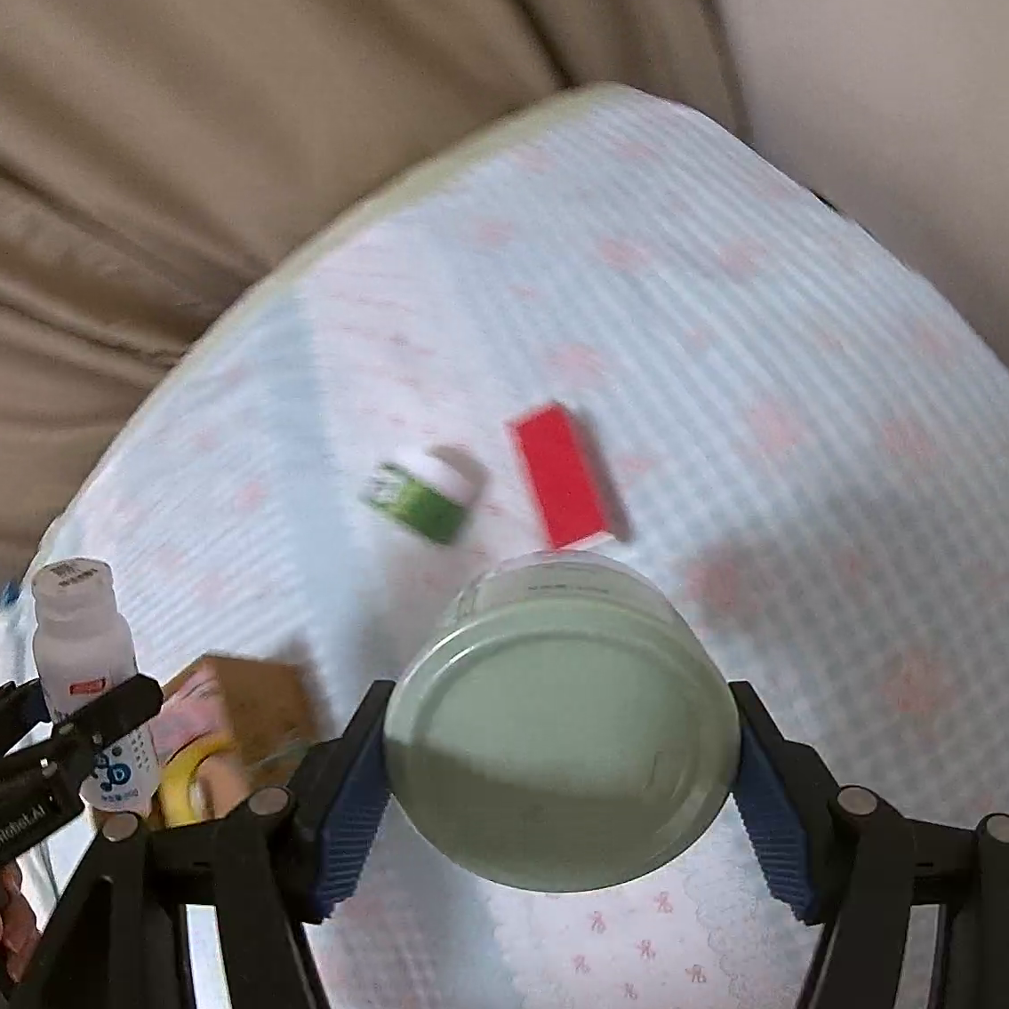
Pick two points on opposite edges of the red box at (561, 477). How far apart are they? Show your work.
Actual size ≈ 4.2 cm
Edges: (529, 489), (593, 467)
Size in the image = sqrt((593 - 529)^2 + (489 - 467)^2) = 68 px
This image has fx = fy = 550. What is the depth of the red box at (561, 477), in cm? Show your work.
Depth = focal length * actual size / size in the image = 550 * 4.2 / 68 = 34.0 cm
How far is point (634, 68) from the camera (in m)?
0.54
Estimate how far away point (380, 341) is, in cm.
47.5
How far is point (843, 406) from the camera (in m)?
0.32
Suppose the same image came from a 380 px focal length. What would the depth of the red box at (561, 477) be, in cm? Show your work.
Depth = focal length * actual size / size in the image = 380 * 4.2 / 68 = 23.5 cm
